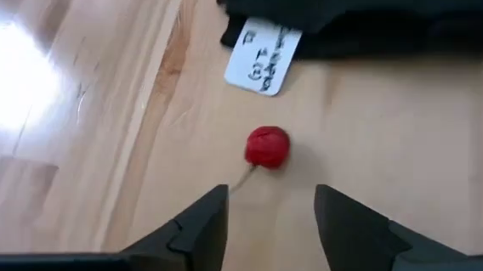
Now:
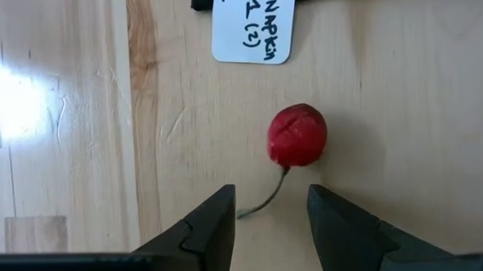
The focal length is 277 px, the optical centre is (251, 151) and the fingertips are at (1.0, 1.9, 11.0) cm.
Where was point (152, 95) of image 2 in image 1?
[168, 93]
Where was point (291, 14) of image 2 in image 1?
[287, 65]
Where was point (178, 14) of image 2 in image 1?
[208, 44]
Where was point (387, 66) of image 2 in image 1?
[343, 117]
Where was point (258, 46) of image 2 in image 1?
[258, 80]
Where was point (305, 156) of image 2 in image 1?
[270, 160]
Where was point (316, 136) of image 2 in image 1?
[281, 148]
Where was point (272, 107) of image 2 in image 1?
[255, 123]
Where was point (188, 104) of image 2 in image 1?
[194, 106]
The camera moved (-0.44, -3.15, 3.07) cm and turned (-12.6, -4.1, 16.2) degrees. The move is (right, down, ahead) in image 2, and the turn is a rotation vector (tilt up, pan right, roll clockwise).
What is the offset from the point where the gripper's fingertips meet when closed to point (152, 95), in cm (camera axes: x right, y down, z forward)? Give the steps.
In image 1: (168, 93)
Lens distortion: small
Without the rotation = (168, 93) rotated by (12.6, 4.1, -16.2) degrees = (162, 53)
Parallax in y = 53 - 95 = -42 px
Pixels from centre = 53 - 151 = -98 px
Depth = (focal length * move down - pixels from centre * move ahead) / parallax = (277 * (-3.15) - (-98) * 3.07) / (-42) = (-872.55 - (-300.86)) / (-42) = -571.69 / (-42) = 13.6 cm
Right of the camera = (x - centre x) * depth / focal length = (152 - 251) * 13.6 / 277 = -4.9 cm
Down from the camera = (y - centre y) * depth / focal length = (95 - 151) * 13.6 / 277 = -2.7 cm
Offset = (right, down, depth) - fingertips = (-4.9, -2.7, 13.6) - (1.0, 1.9, 11.0) = (-5.9, -4.6, 2.6) cm
If I closed now, would that point be between the fingertips? no
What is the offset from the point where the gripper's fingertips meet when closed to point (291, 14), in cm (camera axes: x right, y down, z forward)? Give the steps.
In image 1: (287, 65)
Lens distortion: small
Without the rotation = (287, 65) rotated by (12.6, 4.1, -16.2) degrees = (274, -19)
Parallax in y = -19 - 14 = -33 px
Pixels from centre = -19 - 151 = -170 px
Depth = (focal length * move down - pixels from centre * move ahead) / parallax = (277 * (-3.15) - (-170) * 3.07) / (-33) = (-872.55 - (-521.9)) / (-33) = -350.65 / (-33) = 10.6 cm
Right of the camera = (x - centre x) * depth / focal length = (291 - 251) * 10.6 / 277 = 1.5 cm
Down from the camera = (y - centre y) * depth / focal length = (14 - 151) * 10.6 / 277 = -5.2 cm
Offset = (right, down, depth) - fingertips = (1.5, -5.2, 10.6) - (1.0, 1.9, 11.0) = (0.5, -7.1, -0.4) cm
If I closed now, would that point be between the fingertips? no
